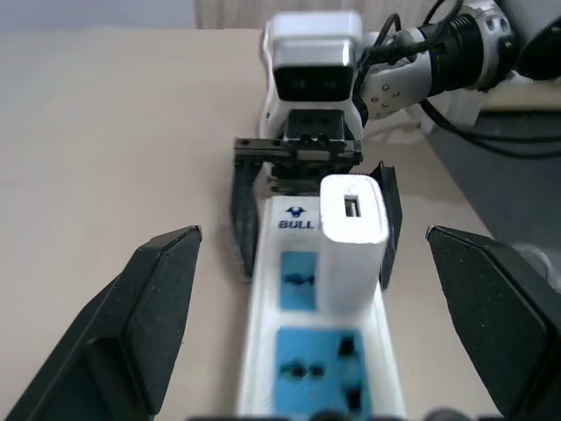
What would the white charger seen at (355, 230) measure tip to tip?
5.7 centimeters.
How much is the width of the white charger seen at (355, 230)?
2.3 centimeters.
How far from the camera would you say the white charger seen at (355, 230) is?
12.3 centimeters.
